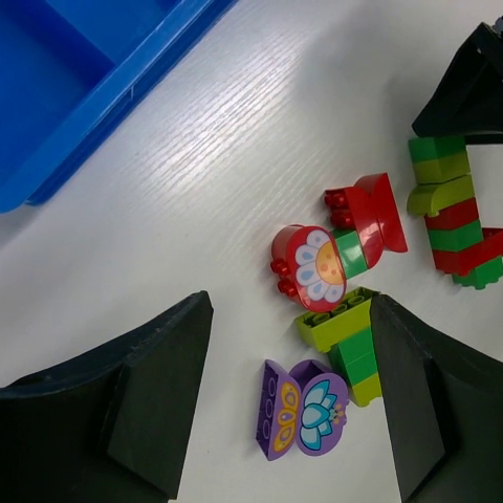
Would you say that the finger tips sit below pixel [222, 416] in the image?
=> No.
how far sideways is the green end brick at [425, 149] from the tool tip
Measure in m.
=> Something like 0.104 m to the right.
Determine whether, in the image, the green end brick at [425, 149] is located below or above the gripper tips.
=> The green end brick at [425, 149] appears above the gripper tips in the image.
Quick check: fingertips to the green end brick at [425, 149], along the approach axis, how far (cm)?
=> It's 19.5 cm.
